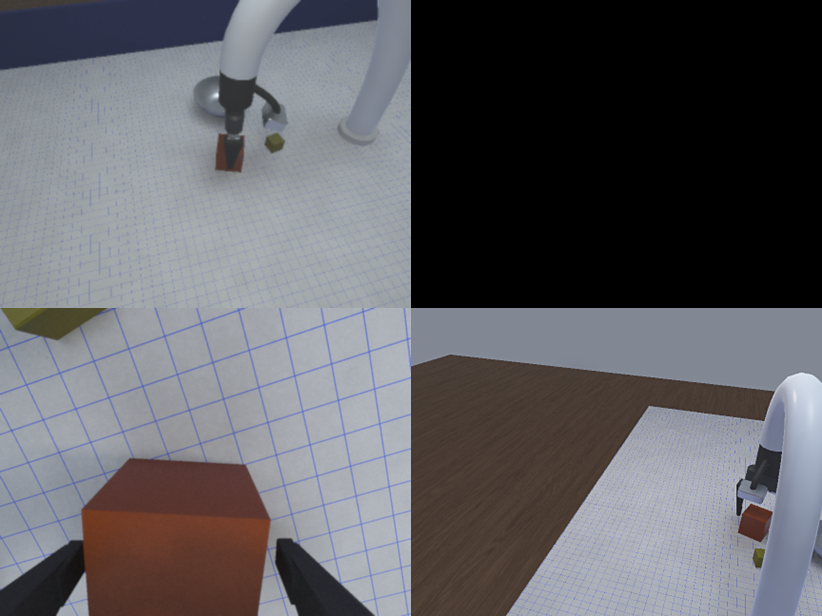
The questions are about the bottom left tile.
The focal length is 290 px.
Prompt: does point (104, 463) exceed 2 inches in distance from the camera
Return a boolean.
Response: true

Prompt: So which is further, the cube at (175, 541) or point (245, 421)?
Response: point (245, 421)

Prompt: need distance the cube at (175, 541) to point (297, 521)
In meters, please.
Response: approximately 0.086 meters

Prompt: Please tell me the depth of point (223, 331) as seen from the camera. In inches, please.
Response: approximately 5.0 inches

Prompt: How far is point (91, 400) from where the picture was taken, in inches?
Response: approximately 5.3 inches

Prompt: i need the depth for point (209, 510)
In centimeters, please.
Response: approximately 9.2 centimeters

